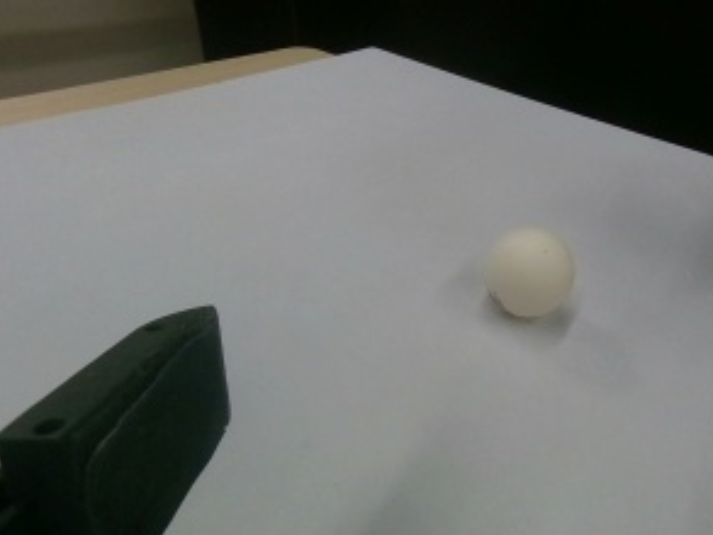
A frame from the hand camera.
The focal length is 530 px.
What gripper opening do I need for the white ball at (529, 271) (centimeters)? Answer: 3.5 centimeters
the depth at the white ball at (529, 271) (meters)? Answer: 0.216 meters
